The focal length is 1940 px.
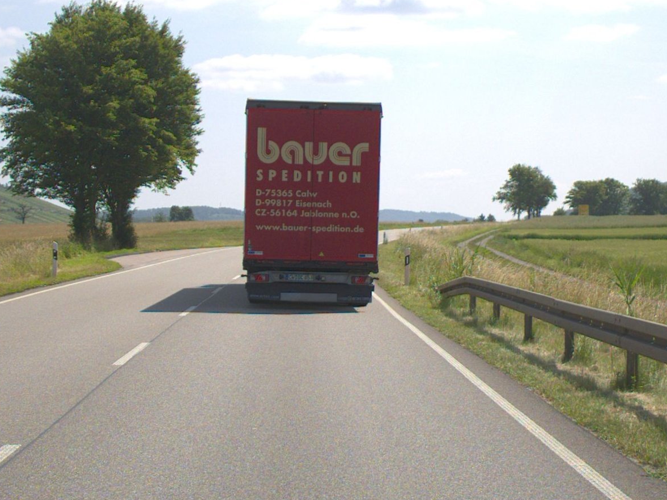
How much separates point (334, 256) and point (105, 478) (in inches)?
949

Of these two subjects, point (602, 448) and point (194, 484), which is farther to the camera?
point (602, 448)

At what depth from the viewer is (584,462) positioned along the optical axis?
12.9 m

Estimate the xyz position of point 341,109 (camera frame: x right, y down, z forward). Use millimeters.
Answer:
(146, -2577, 35798)

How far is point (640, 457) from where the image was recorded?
43.7 ft

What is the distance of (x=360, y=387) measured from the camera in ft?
61.6

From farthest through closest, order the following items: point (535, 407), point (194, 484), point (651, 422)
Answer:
point (535, 407)
point (651, 422)
point (194, 484)

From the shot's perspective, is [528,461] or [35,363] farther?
[35,363]

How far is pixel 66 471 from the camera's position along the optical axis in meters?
12.1

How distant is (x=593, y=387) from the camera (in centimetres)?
1823

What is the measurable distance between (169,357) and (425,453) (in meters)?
9.55

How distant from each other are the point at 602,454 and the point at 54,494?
4172 millimetres

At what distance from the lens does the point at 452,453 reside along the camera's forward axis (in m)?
13.3

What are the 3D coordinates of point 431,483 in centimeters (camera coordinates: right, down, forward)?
(59, 139, 1163)

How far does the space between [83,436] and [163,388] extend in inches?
165

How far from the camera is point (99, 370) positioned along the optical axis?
20.4 m

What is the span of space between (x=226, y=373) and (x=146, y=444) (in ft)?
20.8

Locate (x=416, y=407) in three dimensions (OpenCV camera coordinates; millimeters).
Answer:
(716, 1357, 16835)

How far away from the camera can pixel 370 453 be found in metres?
13.2

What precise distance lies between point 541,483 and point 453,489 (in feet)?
2.31

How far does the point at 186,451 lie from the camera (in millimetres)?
13312

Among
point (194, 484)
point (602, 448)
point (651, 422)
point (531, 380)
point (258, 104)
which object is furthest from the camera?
point (258, 104)

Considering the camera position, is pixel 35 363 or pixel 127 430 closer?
pixel 127 430
